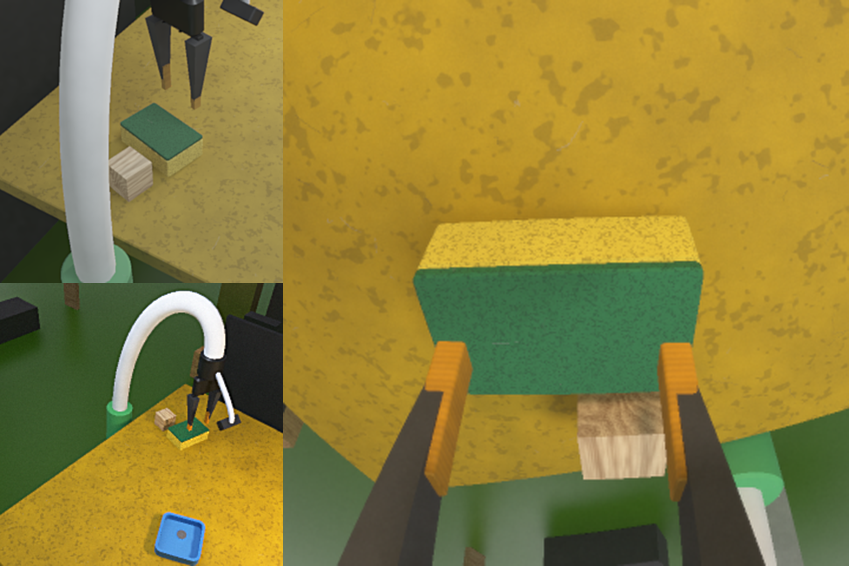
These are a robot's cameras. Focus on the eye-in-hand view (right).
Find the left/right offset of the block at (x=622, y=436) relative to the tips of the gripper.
That's 2 cm right.

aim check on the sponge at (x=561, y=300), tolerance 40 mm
Yep

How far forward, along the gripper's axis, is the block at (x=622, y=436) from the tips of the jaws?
Looks like 4 cm.

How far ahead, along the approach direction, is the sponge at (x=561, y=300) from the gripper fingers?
Something like 4 cm.

